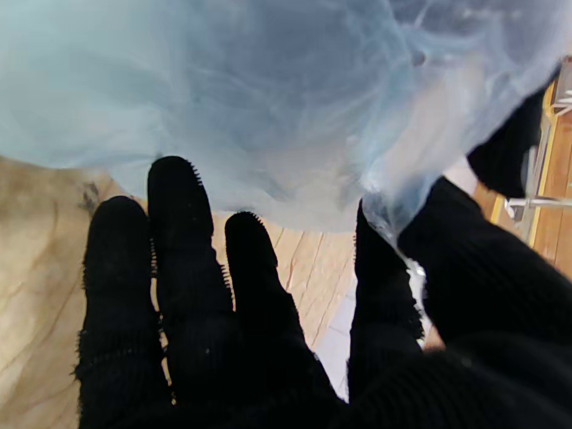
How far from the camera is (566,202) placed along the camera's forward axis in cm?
46.6

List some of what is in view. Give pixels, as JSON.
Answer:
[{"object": "film", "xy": [261, 83]}]

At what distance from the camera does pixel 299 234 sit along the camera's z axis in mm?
314

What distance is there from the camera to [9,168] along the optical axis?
11.6 centimetres

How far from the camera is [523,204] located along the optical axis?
493 millimetres

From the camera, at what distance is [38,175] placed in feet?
0.405

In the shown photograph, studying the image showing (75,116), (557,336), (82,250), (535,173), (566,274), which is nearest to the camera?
(557,336)

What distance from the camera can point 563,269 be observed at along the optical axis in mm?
414

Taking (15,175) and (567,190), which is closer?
(15,175)

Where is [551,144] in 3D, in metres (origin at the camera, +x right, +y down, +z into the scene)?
(0.430, -0.114, 0.544)

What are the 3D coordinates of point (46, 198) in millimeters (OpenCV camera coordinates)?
(-92, -6, 129)

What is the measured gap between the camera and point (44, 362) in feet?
0.476

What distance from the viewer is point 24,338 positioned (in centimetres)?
13.6

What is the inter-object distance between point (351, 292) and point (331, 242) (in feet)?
0.458

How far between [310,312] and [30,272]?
0.297 meters

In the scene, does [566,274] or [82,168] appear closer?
[82,168]
